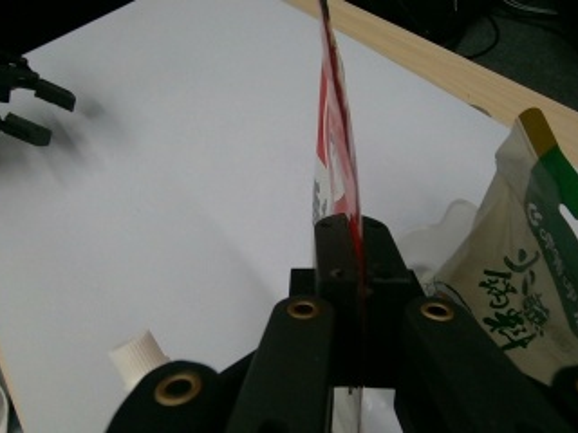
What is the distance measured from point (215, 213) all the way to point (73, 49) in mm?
417

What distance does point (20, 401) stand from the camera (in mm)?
326

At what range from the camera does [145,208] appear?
0.410 meters

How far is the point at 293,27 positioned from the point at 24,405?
51.7cm

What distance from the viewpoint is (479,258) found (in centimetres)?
22.7

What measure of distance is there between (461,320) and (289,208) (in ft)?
1.033

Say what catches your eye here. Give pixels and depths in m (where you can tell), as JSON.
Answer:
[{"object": "packet", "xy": [336, 136]}, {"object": "white cap", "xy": [141, 354], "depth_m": 0.150}]

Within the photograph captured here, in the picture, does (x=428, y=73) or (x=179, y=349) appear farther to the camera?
(x=428, y=73)

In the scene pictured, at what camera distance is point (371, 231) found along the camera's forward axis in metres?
0.105

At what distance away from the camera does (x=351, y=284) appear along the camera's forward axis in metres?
0.076

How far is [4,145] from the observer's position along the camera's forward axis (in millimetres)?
511

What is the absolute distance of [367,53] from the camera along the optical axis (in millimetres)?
491

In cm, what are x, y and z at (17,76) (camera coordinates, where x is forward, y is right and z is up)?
(44.4, -29.8, 15.4)

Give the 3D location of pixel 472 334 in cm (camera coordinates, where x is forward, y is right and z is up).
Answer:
(6.2, 3.0, -1.9)

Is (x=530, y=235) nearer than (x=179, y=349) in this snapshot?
Yes

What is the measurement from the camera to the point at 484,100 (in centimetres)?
44.5

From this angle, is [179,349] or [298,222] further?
[298,222]

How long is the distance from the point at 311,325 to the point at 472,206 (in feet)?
0.707
